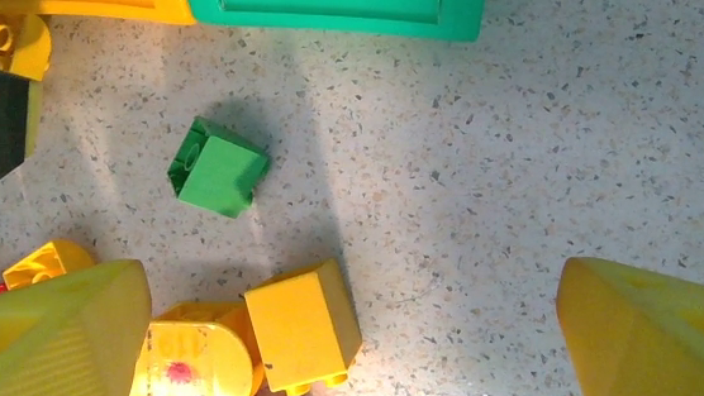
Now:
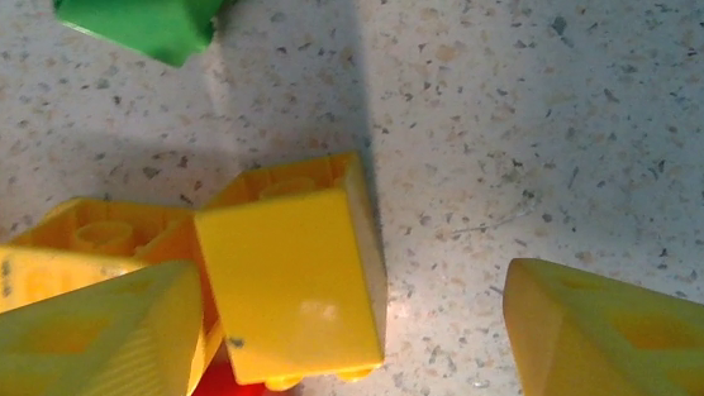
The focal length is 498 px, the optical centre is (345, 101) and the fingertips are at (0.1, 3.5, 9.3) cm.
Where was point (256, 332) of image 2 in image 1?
[278, 358]
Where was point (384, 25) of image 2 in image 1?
[342, 185]
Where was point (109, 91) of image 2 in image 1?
[198, 235]
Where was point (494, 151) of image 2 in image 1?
[412, 250]
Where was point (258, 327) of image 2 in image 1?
[279, 355]
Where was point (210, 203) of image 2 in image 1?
[252, 289]
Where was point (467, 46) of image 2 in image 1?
[388, 191]
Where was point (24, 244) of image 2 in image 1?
[157, 322]
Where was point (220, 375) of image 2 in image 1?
out of view
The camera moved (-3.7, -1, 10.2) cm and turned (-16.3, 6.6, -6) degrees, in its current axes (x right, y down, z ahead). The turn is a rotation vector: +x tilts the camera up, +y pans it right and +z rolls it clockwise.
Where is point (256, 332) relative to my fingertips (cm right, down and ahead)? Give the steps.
Same point in image 1: (278, 358)
Lens distortion: small
Without the rotation = (278, 358) rotated by (16.3, -6.6, 6) degrees = (210, 191)
Parallax in y = 191 - 332 = -141 px
Pixels from centre = 191 - 101 = 90 px
Depth = (focal length × move down - pixels from centre × move ahead) / parallax = (498 × (-1) - 90 × 10.2) / (-141) = (-498 - 918) / (-141) = -1416 / (-141) = 10.0 cm
Right of the camera = (x - centre x) × depth / focal length = (256 - 345) × 10.0 / 498 = -1.8 cm
Down from the camera = (y - centre y) × depth / focal length = (332 - 101) × 10.0 / 498 = 4.6 cm
From the fingertips = (right, down, depth) - fingertips = (-1.8, 4.6, 10.0) - (0.1, 3.5, 9.3) = (-1.9, 1.1, 0.7) cm
Is that point where the fingertips would close? maybe
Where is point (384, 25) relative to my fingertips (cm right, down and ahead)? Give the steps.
Same point in image 1: (342, 185)
Lens distortion: small
Without the rotation = (342, 185) rotated by (16.3, -6.6, 6) degrees = (283, 39)
Parallax in x = 283 - 384 = -101 px
Pixels from centre = 283 - 345 = -62 px
Depth = (focal length × move right - pixels from centre × move ahead) / parallax = (498 × (-3.7) - (-62) × 10.2) / (-101) = (-1842.6 - (-632.4)) / (-101) = -1210.2 / (-101) = 12.0 cm
Right of the camera = (x - centre x) × depth / focal length = (384 - 345) × 12.0 / 498 = 0.9 cm
Down from the camera = (y - centre y) × depth / focal length = (25 - 101) × 12.0 / 498 = -1.8 cm
From the fingertips = (right, down, depth) - fingertips = (0.9, -1.8, 12.0) - (0.1, 3.5, 9.3) = (0.8, -5.3, 2.7) cm
Is that point where the fingertips would close? no
